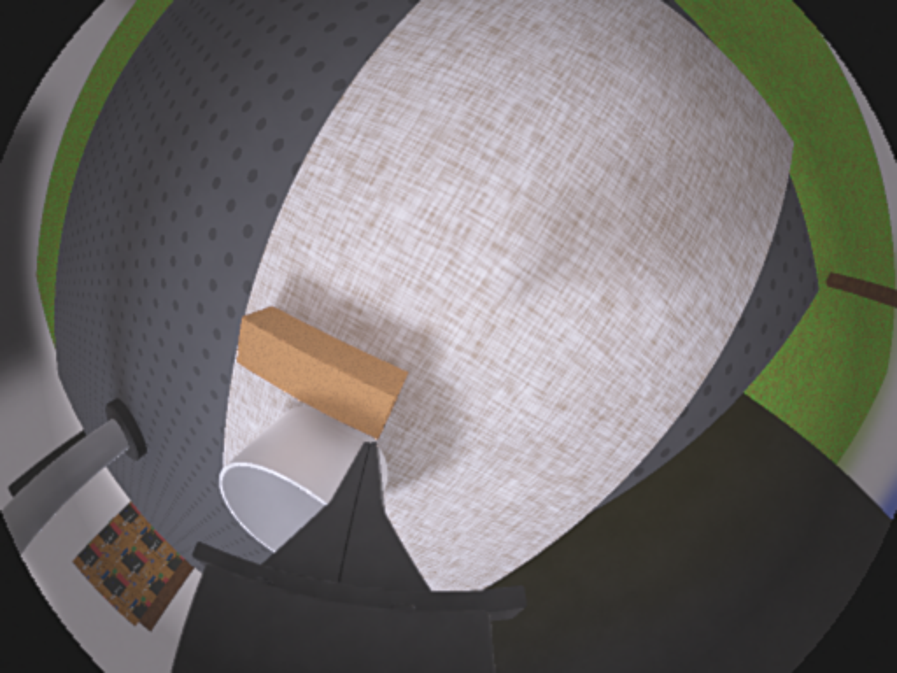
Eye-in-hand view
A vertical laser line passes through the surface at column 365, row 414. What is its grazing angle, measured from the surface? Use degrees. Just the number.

90

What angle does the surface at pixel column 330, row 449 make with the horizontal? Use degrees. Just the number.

88

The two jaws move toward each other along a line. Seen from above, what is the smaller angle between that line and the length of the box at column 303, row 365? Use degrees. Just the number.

25

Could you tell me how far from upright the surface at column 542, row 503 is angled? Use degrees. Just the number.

90

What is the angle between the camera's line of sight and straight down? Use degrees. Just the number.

17

